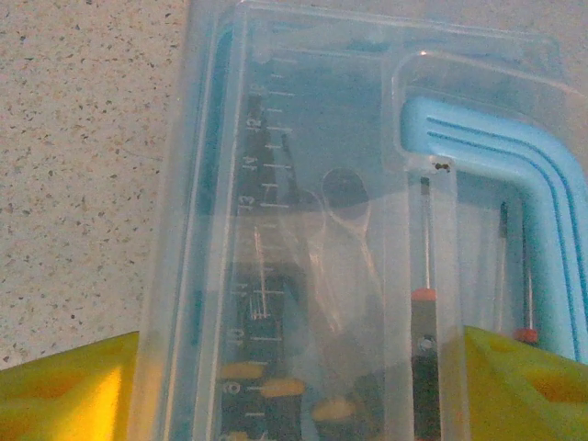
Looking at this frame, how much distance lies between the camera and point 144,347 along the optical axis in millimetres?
81

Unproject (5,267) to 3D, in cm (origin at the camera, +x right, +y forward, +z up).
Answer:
(-15.8, 19.4, -2.6)

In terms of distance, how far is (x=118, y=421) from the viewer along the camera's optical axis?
7.0 centimetres

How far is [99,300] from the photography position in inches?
7.65

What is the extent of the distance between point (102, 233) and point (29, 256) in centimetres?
4.0

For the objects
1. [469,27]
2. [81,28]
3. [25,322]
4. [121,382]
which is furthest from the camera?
[469,27]

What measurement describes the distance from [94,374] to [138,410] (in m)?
0.017

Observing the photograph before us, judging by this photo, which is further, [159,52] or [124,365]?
[159,52]

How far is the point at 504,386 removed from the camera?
0.064 meters

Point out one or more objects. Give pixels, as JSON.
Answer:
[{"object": "clear lid", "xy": [277, 110]}, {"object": "blue handle", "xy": [514, 155]}]

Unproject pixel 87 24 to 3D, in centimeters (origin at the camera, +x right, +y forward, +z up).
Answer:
(-13.6, 23.3, 12.9)

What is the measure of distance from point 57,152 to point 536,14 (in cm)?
34.8

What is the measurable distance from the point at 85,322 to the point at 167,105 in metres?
0.136

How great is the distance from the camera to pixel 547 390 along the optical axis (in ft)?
0.227

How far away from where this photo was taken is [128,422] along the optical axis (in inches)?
2.90

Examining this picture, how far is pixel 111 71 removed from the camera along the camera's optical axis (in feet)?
0.743

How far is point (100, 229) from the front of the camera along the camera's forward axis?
0.203 meters

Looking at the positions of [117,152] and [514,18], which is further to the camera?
[514,18]
